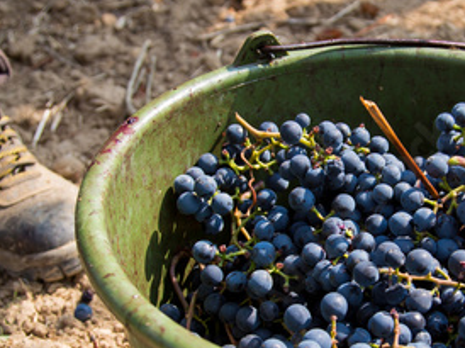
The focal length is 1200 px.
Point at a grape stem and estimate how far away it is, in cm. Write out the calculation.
Location: (397, 143)
Endpoints: (360, 95), (436, 197)
Apparent size = √((436 − 360)² + (197 − 95)²) = 127 px
True size ≈ 7.4 cm
Distance = focal length × true size / apparent size = 1200 × 7.4 / 127 = 69.9 cm
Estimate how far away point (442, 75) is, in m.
0.756
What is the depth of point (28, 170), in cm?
92.0
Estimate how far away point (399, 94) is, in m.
0.768
